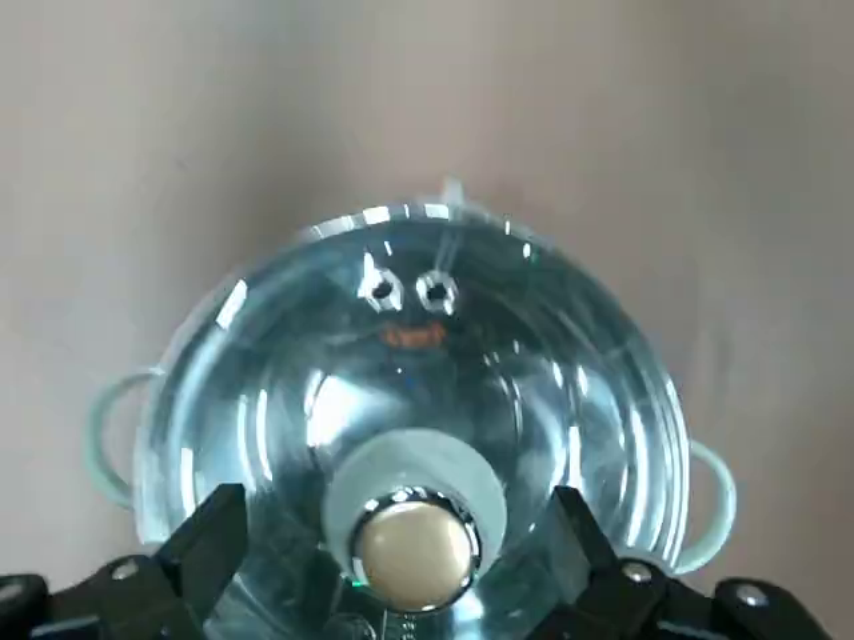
Would the lid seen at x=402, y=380 remain out ahead of the end effector after it moves 1.4 inches forward?
[A] No [B] Yes
Answer: [B] Yes
Need the vertical delta between the gripper's pointing axis and the round metal knob in gripper coordinates.
Answer: Down: 0.6 inches.
How far back from the lens is the round metal knob?
[A] 2.8 inches [B] 6.0 inches
Answer: [B] 6.0 inches
Please report the up or down distance, in the wrist camera image, between the gripper's pointing line and the lid.
Answer: Up: 0.6 inches.
